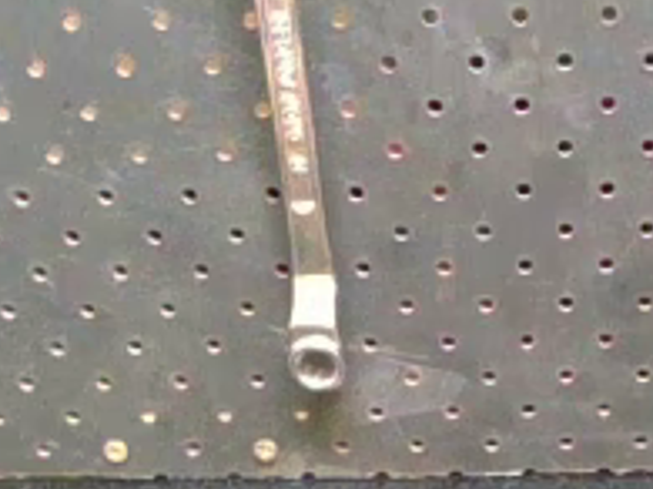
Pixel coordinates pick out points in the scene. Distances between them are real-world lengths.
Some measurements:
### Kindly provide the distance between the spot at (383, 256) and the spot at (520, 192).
0.049 m

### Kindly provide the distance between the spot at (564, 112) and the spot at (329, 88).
0.070 m

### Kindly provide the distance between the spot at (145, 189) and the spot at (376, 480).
0.124 m

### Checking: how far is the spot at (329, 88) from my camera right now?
0.337 m

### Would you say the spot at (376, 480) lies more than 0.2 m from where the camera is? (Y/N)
Y

